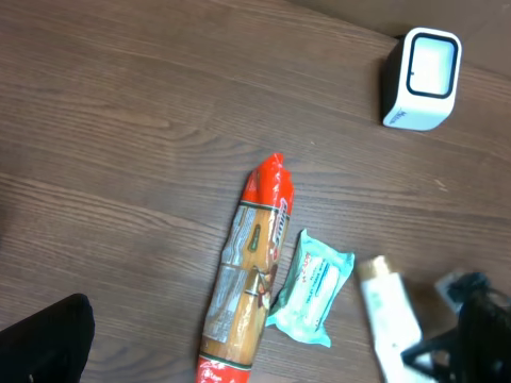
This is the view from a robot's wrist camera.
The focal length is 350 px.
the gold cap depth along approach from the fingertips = 28 cm
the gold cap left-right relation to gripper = Right
